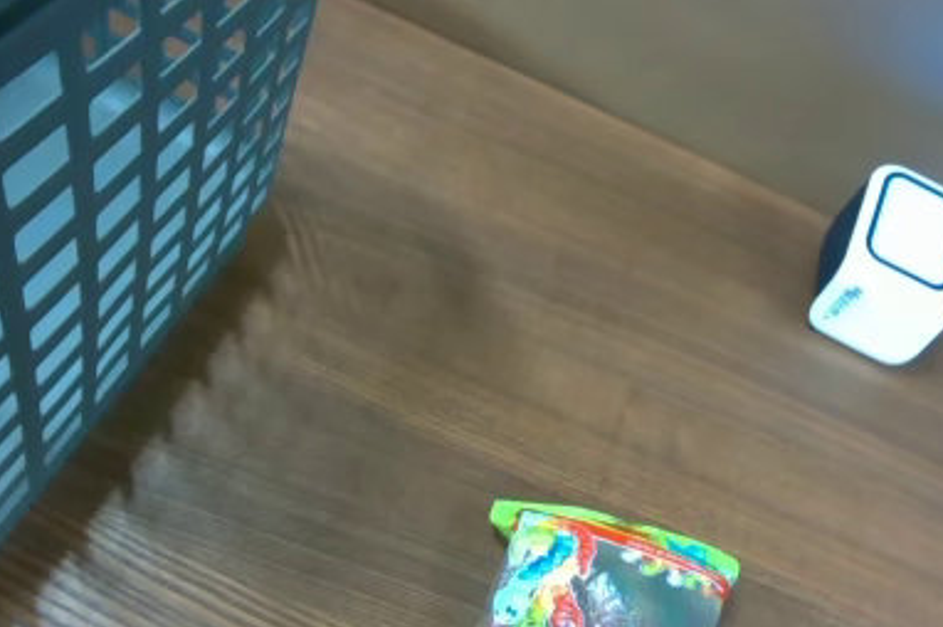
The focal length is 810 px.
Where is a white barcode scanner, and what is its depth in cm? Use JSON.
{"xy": [897, 243], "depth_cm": 57.9}
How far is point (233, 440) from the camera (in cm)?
42.3
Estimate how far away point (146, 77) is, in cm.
24.8
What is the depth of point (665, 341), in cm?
55.7
